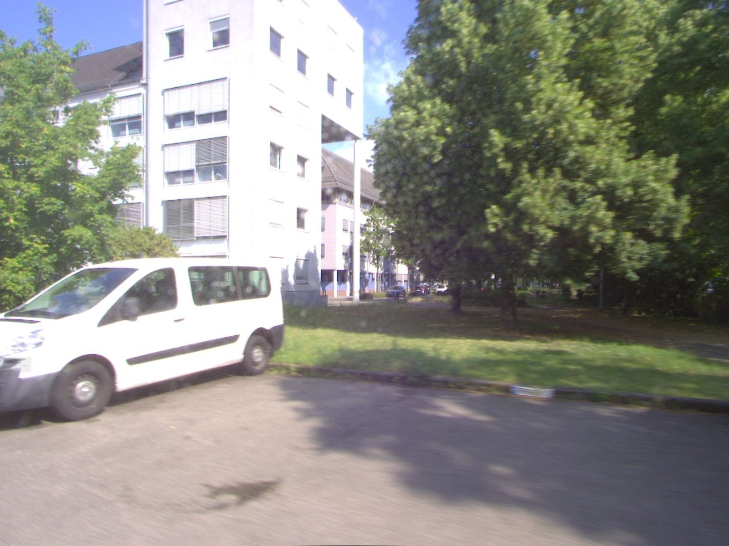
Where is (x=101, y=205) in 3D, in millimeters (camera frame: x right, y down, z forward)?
(-7691, -1893, 12818)

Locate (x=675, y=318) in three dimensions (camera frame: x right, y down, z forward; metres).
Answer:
(13.80, 1.96, 20.41)

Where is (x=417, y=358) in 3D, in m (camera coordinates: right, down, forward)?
(0.91, 1.43, 7.82)

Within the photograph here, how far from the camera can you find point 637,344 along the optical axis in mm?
11914

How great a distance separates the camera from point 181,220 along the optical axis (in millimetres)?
24958

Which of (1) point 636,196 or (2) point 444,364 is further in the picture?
(1) point 636,196

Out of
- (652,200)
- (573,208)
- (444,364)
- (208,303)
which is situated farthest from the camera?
(573,208)

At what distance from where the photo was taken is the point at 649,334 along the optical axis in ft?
47.3

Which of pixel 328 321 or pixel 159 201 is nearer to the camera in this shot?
pixel 328 321

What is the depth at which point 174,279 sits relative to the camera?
22.0 ft

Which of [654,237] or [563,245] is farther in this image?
[563,245]

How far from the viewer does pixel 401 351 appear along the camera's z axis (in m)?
9.19

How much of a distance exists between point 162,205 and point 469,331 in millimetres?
19458

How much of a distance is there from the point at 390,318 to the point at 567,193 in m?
10.1

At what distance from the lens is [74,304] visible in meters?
5.48

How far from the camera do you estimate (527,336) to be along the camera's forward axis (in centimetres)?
1348

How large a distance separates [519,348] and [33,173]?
12.9 m

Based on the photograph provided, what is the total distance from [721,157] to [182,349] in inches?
534

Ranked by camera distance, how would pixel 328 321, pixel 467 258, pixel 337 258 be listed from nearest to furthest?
1. pixel 467 258
2. pixel 328 321
3. pixel 337 258

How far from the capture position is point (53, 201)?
38.9 ft

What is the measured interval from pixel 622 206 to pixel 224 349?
9037mm

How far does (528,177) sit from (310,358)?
6.34 metres

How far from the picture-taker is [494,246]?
11043 millimetres
